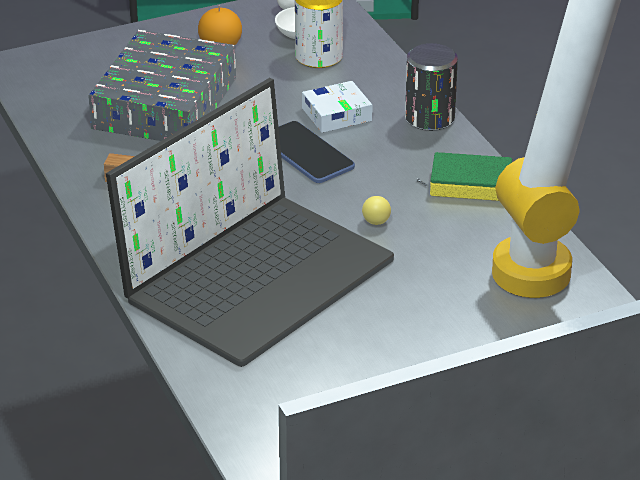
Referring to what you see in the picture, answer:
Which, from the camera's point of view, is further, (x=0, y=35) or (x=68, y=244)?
(x=0, y=35)

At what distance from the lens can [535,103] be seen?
4356mm

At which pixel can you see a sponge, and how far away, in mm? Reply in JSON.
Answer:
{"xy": [466, 175], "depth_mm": 2797}

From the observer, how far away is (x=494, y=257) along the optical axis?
8.642 ft

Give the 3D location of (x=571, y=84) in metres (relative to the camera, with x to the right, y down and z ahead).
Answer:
(0.310, -0.192, 2.460)

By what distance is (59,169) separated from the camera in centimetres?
286.0

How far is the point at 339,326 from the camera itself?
8.425ft

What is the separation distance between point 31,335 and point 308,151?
1017mm

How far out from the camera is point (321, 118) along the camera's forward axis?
2.922m

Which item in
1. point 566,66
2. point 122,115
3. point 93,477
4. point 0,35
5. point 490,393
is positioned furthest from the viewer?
point 0,35

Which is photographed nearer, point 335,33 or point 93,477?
point 335,33

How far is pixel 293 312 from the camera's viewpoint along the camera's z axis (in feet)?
8.439

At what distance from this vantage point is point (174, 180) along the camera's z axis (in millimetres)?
2595

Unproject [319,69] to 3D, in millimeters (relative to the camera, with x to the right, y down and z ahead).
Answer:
(-1, -263, 3083)

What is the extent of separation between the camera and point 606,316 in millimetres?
2146

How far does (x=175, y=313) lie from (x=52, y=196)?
1.185 ft

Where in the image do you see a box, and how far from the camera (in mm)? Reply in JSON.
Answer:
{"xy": [161, 85], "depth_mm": 2931}

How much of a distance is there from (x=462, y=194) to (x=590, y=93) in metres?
0.365

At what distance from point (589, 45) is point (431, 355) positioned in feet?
1.429
